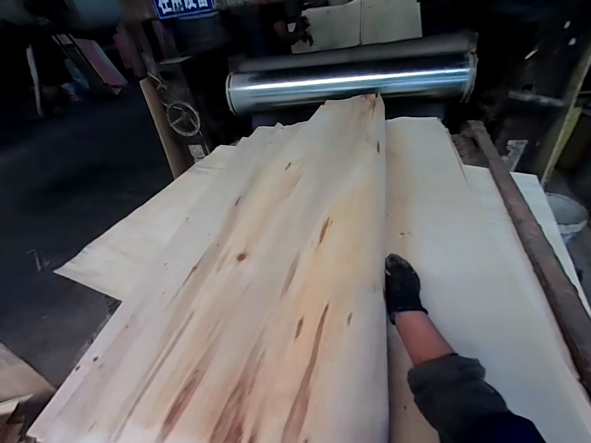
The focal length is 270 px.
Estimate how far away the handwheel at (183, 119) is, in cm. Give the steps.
Opposite edges: (183, 101), (183, 136)
True span ≈ 16.5 cm
Span in pixels = 136 - 101 = 35 px
Distance from the camera = focal length × true span / span in pixels = 270 × 16.5 / 35 = 127.3 cm
